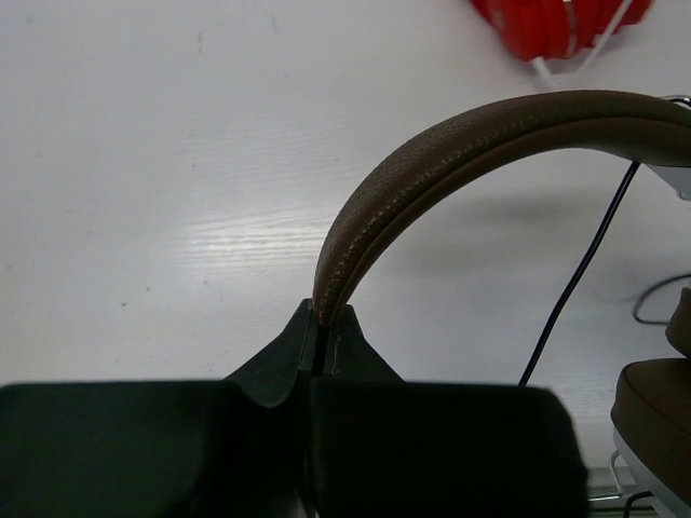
Query: How far from the surface at 275,391 is the surface at 1,227 (mm)? Leave out the unit.
Result: 415
Query: Which has the larger depth value, the surface at 667,246 or the surface at 642,380?
Result: surface at 667,246
Query: What's the straight distance from the surface at 667,246 over to the surface at 456,200 (mm)? Leave out the unit.
Result: 164
Query: What's the depth to the surface at 1,227 (mm)? Leave out the unit.
Result: 365
Query: Camera distance of the surface at 275,391 (mm)? Leave out the unit.
Result: 71
Query: What's the depth to the surface at 456,200 (mm)? Leave out the unit.
Result: 334
